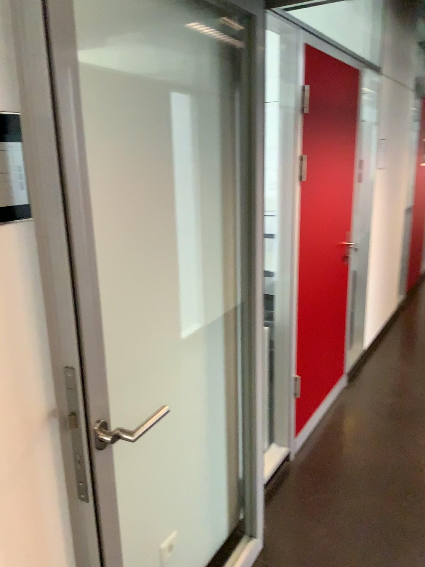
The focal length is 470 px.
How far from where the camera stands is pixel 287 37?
206 centimetres

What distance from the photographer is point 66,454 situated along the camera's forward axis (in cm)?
105

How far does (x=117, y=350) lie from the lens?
1286mm

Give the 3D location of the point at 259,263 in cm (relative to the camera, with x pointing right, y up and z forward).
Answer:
(17, 5, 172)

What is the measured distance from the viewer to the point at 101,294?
1.21 m

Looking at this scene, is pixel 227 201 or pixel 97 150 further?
pixel 227 201

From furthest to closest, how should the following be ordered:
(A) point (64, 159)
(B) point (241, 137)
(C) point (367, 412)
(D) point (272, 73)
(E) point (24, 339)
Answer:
1. (C) point (367, 412)
2. (D) point (272, 73)
3. (B) point (241, 137)
4. (E) point (24, 339)
5. (A) point (64, 159)

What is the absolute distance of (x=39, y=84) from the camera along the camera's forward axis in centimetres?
83

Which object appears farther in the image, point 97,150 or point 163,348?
point 163,348

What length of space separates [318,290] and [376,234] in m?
1.42

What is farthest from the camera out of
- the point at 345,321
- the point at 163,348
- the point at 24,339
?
the point at 345,321

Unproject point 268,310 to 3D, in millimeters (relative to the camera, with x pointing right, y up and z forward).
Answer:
(252, -147, 2107)

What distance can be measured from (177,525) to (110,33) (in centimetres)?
157

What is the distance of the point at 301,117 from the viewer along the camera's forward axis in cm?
223

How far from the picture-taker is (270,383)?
88.4 inches

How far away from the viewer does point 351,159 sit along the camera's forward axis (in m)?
3.05

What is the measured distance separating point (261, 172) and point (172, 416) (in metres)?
0.90

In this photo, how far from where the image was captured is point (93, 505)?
1.05 metres

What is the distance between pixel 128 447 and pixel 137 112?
924 millimetres

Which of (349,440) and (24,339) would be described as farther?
(349,440)

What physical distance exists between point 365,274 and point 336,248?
888 mm

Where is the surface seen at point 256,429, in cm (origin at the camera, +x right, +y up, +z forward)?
(18, -61, 188)

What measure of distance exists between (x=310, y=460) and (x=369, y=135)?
230cm
